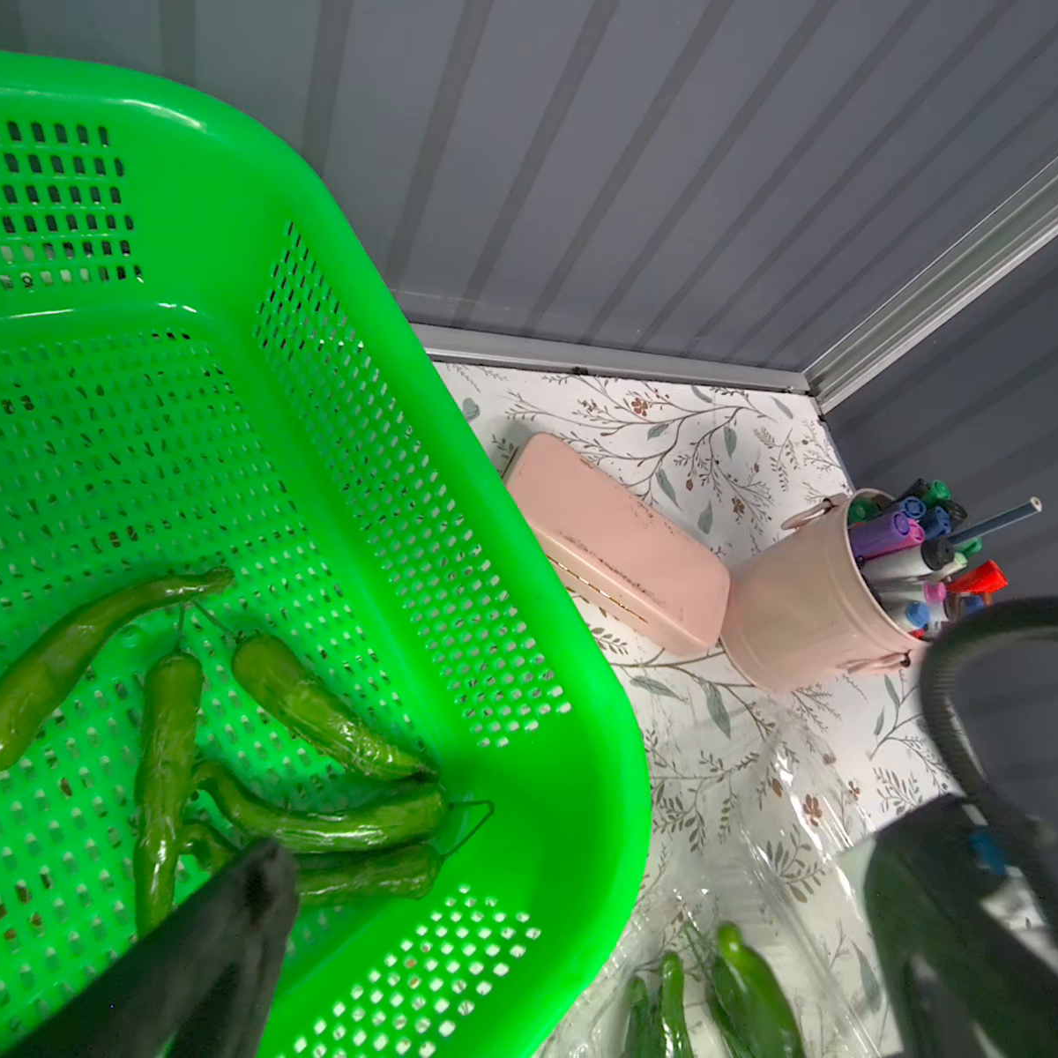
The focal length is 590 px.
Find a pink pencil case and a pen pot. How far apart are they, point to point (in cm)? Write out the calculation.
Pink pencil case: at (623, 556), depth ≈ 35.9 cm
Pen pot: at (806, 626), depth ≈ 35.8 cm
Gap across the image ≈ 11.7 cm
Depth gap = 35.9 − 35.8 = 0.1 cm
Distance = √(gap across the image² + depth gap²) = √(11.7² + 0.1²) = 11.7 cm
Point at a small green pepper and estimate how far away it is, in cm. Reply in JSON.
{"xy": [48, 670], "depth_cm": 21.3}
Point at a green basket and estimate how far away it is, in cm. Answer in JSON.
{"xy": [77, 361], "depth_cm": 27.7}
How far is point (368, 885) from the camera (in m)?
0.236
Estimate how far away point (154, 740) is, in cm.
21.6
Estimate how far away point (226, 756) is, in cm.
24.4
